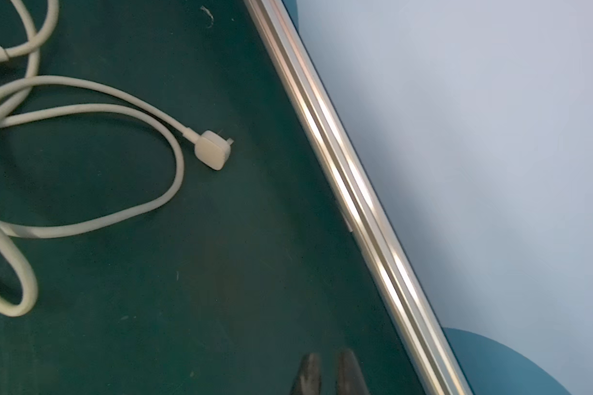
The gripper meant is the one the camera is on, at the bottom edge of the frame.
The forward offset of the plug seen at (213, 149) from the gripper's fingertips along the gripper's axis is 27 cm.
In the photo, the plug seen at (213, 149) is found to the left of the gripper.
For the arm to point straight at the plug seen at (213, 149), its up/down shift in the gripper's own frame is 3 cm down.
